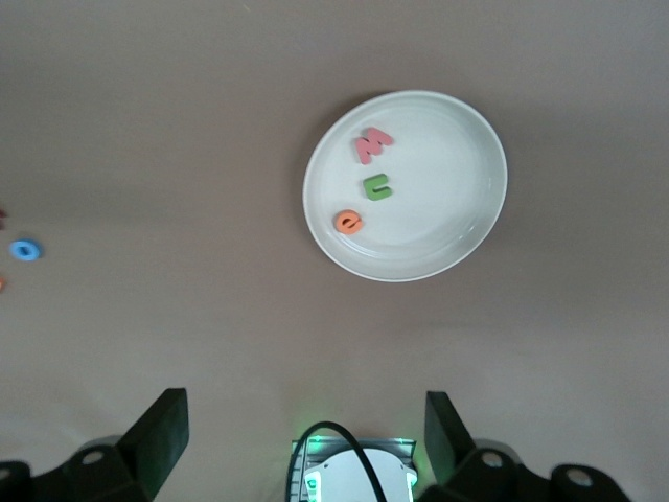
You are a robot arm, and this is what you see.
Check whether the distance from the camera to the beige plate at pixel <459, 209> exceeds 80 centimetres. Answer yes or no.
Answer: no
